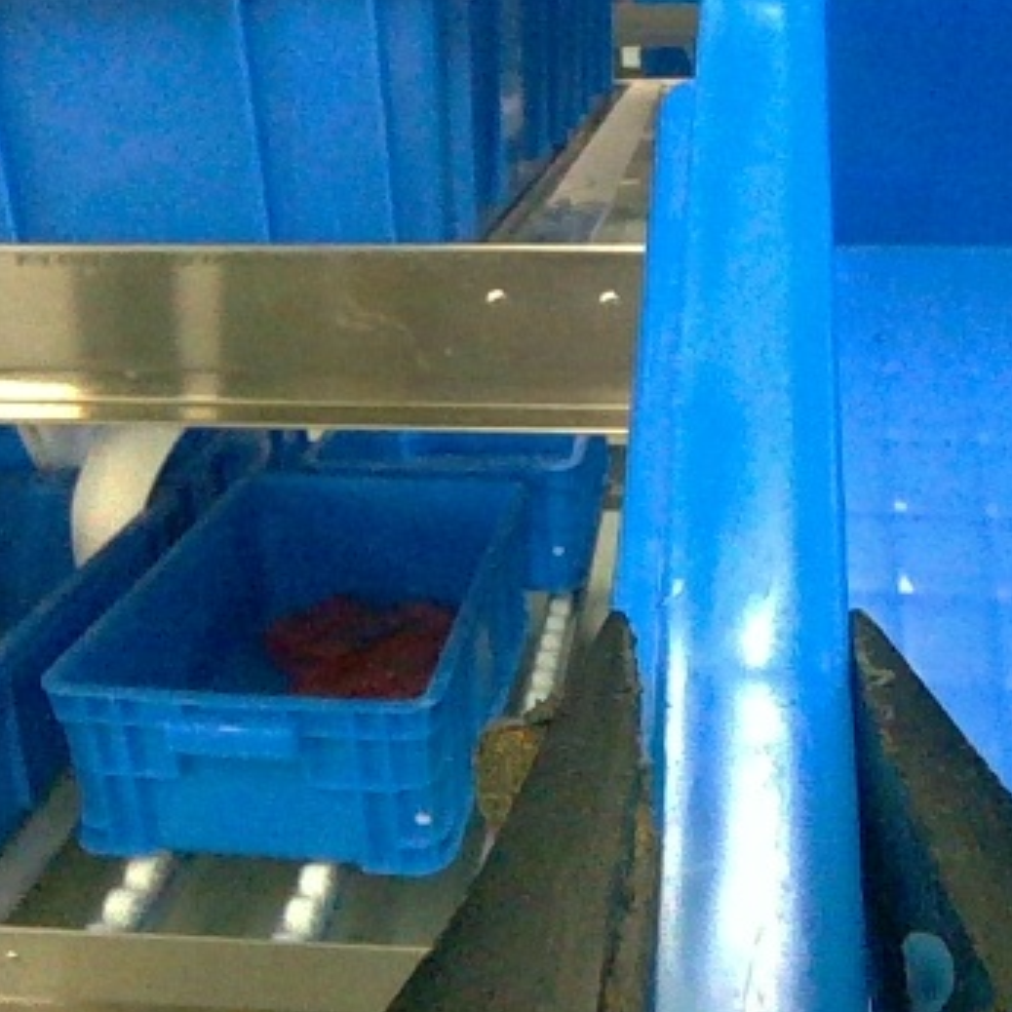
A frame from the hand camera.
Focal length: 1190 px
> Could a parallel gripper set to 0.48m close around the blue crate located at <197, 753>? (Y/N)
Y.
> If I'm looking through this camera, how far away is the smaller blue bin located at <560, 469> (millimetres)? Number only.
1229
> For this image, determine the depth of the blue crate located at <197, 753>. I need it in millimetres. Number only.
924
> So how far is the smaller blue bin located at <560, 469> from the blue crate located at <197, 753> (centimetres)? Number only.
45.2
